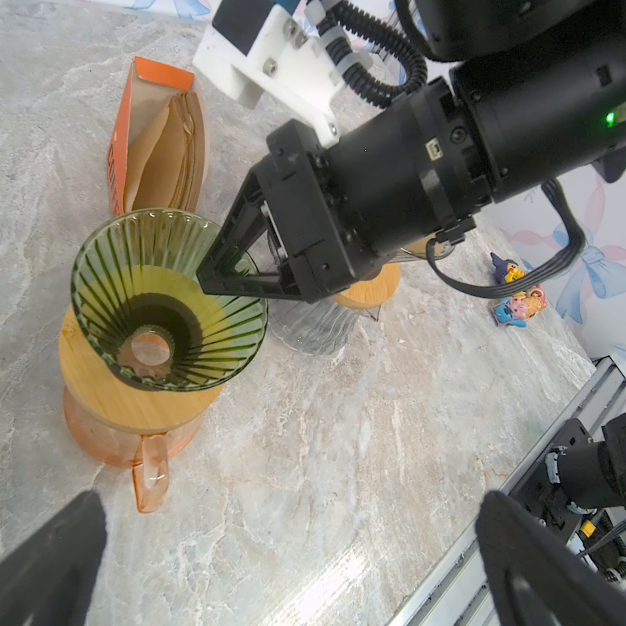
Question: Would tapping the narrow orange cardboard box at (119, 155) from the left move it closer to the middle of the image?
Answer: yes

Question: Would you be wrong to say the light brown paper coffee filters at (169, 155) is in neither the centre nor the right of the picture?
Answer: no

